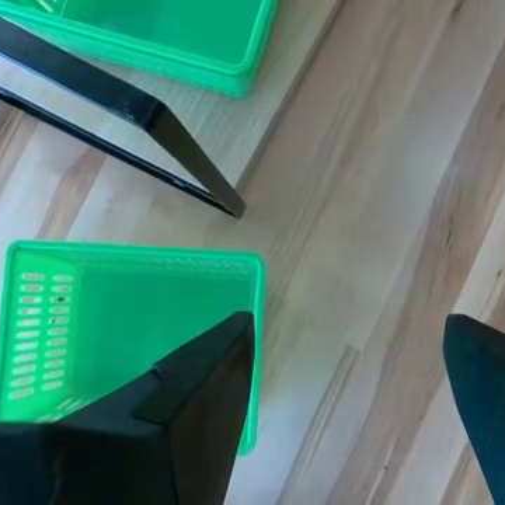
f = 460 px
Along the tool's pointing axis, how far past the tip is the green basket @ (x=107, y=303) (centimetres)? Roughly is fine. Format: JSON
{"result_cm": 19}

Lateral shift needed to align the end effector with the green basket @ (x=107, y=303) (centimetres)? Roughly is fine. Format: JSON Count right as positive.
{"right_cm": -16}

